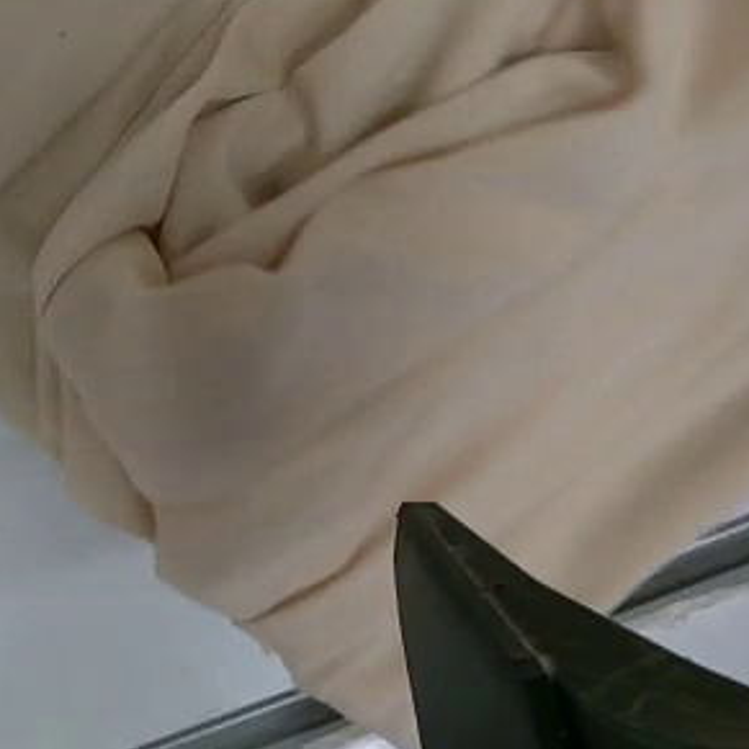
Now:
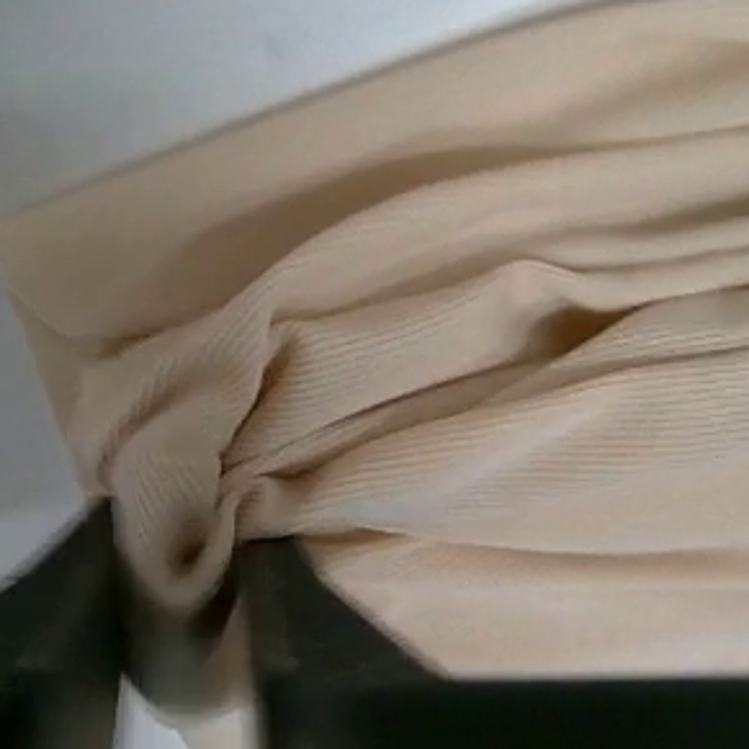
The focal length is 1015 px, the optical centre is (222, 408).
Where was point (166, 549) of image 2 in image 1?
on the gripper
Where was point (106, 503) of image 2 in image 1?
on the gripper
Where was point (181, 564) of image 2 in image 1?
on the gripper
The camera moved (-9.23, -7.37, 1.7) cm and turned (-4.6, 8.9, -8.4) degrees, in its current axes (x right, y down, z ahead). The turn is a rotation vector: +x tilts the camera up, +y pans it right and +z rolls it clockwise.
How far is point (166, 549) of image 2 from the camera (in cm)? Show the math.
Same point in image 1: it moves with the camera, so can't triangulate
Depth ~ 12.0 cm
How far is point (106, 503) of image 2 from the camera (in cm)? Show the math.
Same point in image 1: it moves with the camera, so can't triangulate
Depth ~ 13.9 cm
